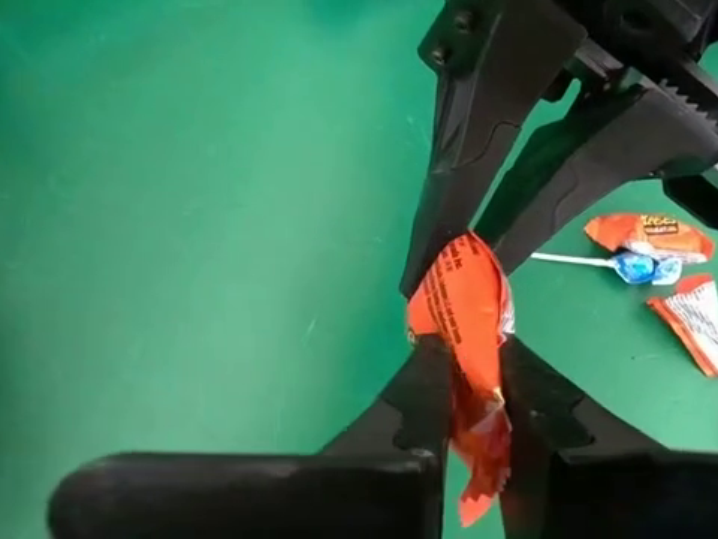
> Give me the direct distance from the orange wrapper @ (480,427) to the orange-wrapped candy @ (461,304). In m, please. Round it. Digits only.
0.03
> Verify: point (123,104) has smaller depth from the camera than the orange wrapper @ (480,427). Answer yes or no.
No
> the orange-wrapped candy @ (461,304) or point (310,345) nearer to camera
orange-wrapped candy @ (461,304)
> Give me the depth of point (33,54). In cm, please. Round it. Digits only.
30
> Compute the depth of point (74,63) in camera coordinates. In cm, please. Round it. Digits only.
30
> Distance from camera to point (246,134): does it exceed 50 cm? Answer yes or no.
No
